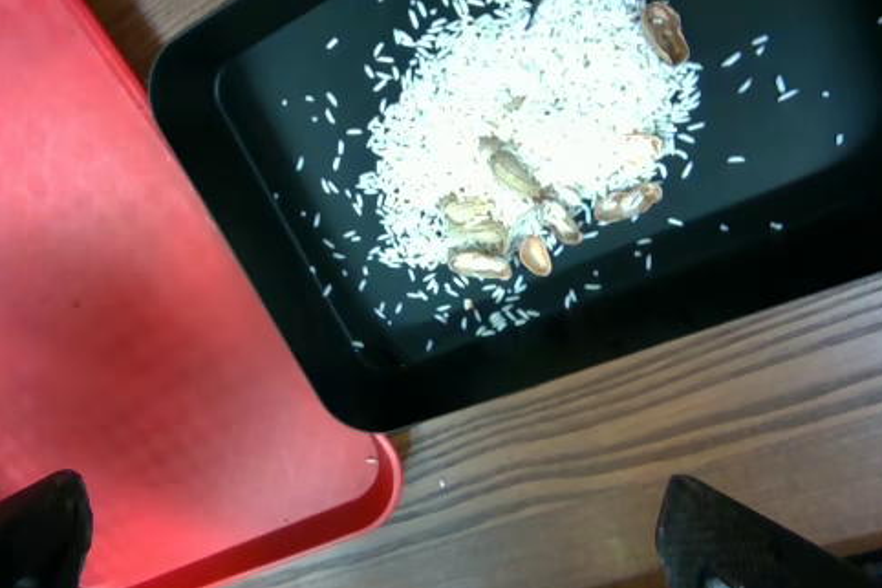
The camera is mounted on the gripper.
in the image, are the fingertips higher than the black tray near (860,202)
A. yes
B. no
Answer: B. no
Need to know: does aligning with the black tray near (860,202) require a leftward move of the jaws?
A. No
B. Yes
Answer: A. No
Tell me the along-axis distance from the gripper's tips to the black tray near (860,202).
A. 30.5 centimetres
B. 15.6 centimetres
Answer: B. 15.6 centimetres
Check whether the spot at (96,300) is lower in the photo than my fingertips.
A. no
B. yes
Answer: A. no
